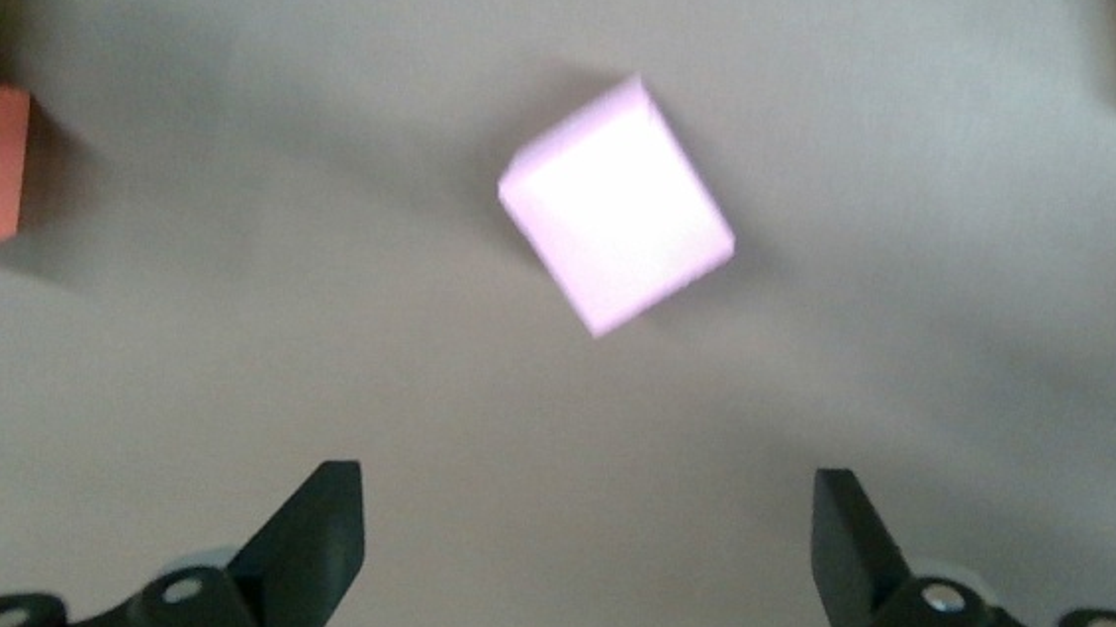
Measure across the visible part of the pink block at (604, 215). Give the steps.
Physical size ~ 6.1 cm
Edge pixels: (540, 256), (689, 162)
Apparent size = sqrt((689 - 540)**2 + (256 - 162)**2) = 176 px
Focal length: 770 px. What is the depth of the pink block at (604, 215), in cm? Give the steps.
Distance from the camera = focal length * physical size / apparent size = 770 * 6.1 / 176 = 26.7 cm
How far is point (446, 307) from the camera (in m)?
0.33
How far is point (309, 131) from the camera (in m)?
0.31
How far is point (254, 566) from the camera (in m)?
0.11
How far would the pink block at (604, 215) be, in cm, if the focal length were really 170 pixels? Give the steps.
Distance from the camera = focal length * physical size / apparent size = 170 * 6.1 / 176 = 5.9 cm
